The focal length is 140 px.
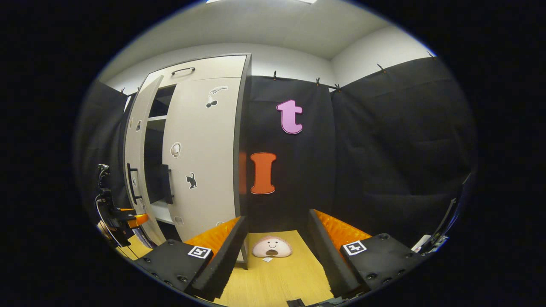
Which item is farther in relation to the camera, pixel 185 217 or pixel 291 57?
pixel 291 57

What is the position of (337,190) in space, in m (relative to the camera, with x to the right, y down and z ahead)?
(0.507, 0.307, 0.972)

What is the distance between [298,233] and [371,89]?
132.9cm

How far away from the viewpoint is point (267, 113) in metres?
0.918

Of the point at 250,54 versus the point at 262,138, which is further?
the point at 262,138

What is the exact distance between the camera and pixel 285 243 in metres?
0.605

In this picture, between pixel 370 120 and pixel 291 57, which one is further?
pixel 291 57

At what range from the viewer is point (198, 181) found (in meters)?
0.377

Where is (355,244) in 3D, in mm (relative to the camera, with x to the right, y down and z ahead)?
(57, 69, 63)

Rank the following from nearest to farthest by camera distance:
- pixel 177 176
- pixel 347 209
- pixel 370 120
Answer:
pixel 177 176 → pixel 370 120 → pixel 347 209

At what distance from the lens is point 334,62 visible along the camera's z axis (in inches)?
59.24

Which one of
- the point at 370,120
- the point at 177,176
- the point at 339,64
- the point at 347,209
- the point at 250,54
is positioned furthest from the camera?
the point at 339,64

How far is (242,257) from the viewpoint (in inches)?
16.65

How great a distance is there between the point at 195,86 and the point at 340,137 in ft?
3.402

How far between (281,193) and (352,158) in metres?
0.601

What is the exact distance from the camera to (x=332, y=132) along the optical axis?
3.277 feet

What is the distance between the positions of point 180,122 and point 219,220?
39.7 cm

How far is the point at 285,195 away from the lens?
2.969 ft

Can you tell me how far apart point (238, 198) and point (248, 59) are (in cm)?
58.8

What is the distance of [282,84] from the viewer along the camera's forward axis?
38.28 inches

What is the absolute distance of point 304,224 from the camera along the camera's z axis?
91.7cm

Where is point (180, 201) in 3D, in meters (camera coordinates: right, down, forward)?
(-0.321, 0.172, 0.365)

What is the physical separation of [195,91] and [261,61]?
147.9 cm
